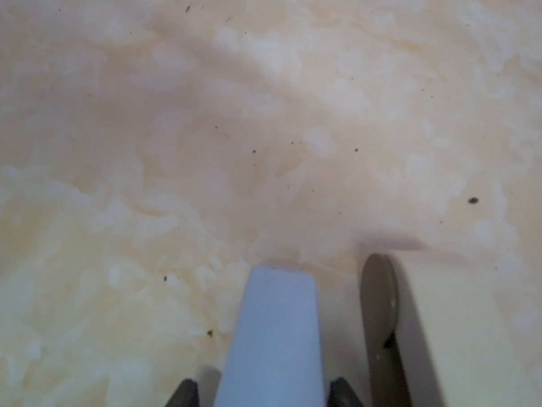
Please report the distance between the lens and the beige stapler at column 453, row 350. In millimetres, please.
75
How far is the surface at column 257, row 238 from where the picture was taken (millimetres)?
122
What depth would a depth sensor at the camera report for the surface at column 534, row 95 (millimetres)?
164
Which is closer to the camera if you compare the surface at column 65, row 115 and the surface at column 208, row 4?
surface at column 65, row 115
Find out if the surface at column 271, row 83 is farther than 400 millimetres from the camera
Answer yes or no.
no
